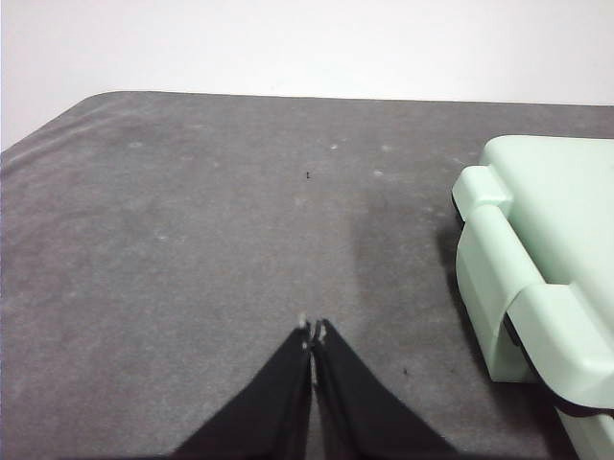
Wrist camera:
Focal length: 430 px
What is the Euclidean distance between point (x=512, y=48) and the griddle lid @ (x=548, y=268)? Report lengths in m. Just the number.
0.540
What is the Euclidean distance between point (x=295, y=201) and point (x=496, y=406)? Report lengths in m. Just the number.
0.243
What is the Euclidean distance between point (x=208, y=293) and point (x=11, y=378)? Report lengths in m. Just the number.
0.119
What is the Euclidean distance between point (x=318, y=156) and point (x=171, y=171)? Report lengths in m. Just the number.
0.161
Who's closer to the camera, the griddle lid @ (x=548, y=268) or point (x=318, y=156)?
griddle lid @ (x=548, y=268)
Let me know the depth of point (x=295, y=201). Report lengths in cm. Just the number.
41.1
